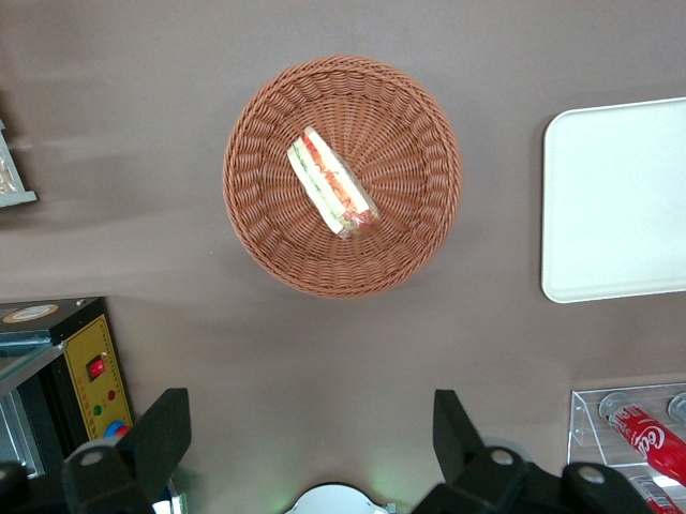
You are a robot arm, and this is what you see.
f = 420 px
Input: distance from camera to the tray at [615, 198]?
a) 566 mm b) 273 mm
Output: a)
Input: Depth to the spot at pixel [328, 118], please.
a) 997 mm b) 527 mm c) 279 mm
Output: b)
Input: What depth does the camera see the sandwich at [331, 185] at?
a) 1019 mm b) 690 mm c) 1505 mm d) 467 mm
Output: d)
Input: I need the actual distance from the tray at [615, 198] to the basket at [257, 205], not the on-screen one.
a) 487 mm b) 141 mm c) 213 mm d) 322 mm
Output: a)
Input: Tell me the distance from the camera to the spot at pixel [428, 270].
a) 596 mm b) 342 mm
Output: a)
Input: Less than 300 mm from the camera: is that where the basket at [257, 205] is?
a) Yes b) No
Output: b)
